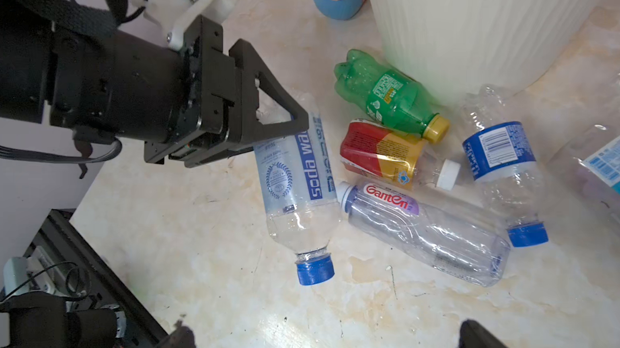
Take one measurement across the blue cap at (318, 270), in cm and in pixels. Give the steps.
Actual size ≈ 3.0 cm
Edge pixels: (298, 276), (333, 266)
Apparent size = √((333 - 298)² + (276 - 266)²) = 36 px
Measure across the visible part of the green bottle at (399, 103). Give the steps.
Actual size ≈ 16.0 cm
Edge pixels: (336, 65), (446, 131)
Apparent size = √((446 - 336)² + (131 - 65)²) = 128 px
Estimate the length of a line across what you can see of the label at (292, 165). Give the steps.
Actual size ≈ 6.1 cm
Edge pixels: (258, 172), (328, 158)
Apparent size = √((328 - 258)² + (172 - 158)²) = 71 px
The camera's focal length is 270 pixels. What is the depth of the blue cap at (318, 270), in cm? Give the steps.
Depth = focal length · actual size / apparent size = 270 · 3.0 / 36 = 22.5 cm
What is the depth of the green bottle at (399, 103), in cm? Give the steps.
Depth = focal length · actual size / apparent size = 270 · 16.0 / 128 = 33.8 cm
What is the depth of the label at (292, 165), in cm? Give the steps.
Depth = focal length · actual size / apparent size = 270 · 6.1 / 71 = 23.2 cm
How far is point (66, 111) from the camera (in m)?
0.134
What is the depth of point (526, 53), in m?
0.254
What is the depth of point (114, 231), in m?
0.484
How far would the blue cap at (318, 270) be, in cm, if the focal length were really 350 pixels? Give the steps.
Depth = focal length · actual size / apparent size = 350 · 3.0 / 36 = 29.2 cm
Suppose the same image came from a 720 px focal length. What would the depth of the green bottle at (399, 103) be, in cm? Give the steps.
Depth = focal length · actual size / apparent size = 720 · 16.0 / 128 = 90.0 cm
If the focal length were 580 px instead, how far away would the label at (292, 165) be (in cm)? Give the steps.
Depth = focal length · actual size / apparent size = 580 · 6.1 / 71 = 49.8 cm
